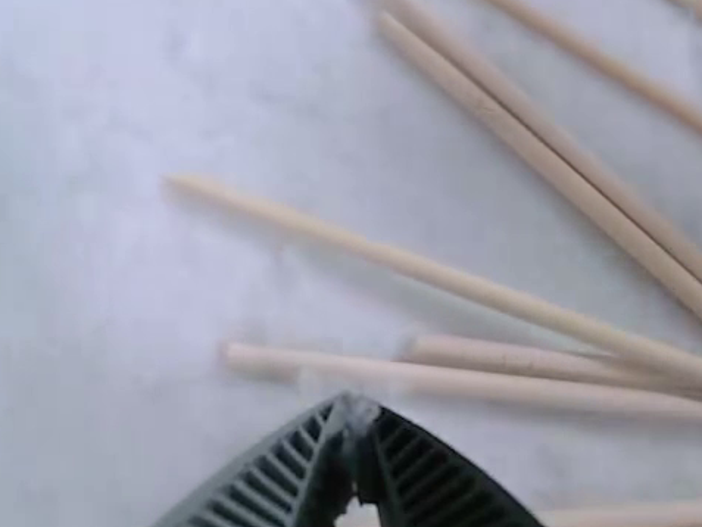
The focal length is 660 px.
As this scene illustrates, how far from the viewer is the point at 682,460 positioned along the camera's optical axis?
0.424ft

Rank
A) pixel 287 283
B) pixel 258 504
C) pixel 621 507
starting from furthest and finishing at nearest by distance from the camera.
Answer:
pixel 287 283
pixel 621 507
pixel 258 504

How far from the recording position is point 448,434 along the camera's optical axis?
13.5cm

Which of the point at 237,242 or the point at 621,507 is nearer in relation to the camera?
the point at 621,507

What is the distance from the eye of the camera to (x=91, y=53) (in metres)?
0.170

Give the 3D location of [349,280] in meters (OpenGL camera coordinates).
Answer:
(0.000, -0.004, -0.148)

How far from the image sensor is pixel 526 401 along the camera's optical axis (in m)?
0.134

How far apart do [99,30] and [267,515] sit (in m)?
0.132

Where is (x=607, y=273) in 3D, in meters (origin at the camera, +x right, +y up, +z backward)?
(0.057, -0.002, -0.145)

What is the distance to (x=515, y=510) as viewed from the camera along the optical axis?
0.093 meters

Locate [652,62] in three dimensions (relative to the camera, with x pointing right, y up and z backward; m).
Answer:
(0.073, 0.048, -0.159)

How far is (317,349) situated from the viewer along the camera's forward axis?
0.473ft

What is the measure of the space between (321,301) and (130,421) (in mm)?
47

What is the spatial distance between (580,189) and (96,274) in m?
0.111

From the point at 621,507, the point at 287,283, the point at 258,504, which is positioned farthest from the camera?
the point at 287,283

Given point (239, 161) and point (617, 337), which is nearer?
point (617, 337)

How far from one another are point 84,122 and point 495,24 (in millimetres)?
102

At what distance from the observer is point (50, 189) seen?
0.159 meters

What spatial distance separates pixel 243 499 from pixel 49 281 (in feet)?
0.265

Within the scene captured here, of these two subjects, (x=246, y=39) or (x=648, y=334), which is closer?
(x=648, y=334)

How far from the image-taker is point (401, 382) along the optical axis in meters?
0.141

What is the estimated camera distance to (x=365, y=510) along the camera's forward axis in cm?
13.3

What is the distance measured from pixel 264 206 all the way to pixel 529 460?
80 millimetres
